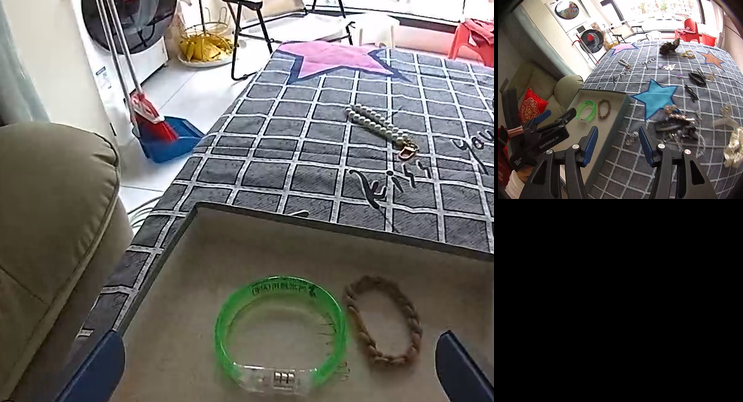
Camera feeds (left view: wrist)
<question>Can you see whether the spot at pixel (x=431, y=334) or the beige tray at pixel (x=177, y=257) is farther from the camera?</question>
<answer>The beige tray at pixel (x=177, y=257)</answer>
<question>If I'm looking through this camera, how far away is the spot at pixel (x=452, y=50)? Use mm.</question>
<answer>1492 millimetres</answer>
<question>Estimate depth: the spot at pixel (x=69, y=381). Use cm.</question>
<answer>7.8 centimetres</answer>
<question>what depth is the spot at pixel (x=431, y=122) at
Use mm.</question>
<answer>368 millimetres</answer>
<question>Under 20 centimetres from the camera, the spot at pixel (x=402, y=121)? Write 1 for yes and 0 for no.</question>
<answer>0</answer>
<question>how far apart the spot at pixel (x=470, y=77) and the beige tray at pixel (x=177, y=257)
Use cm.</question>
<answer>46.8 centimetres</answer>
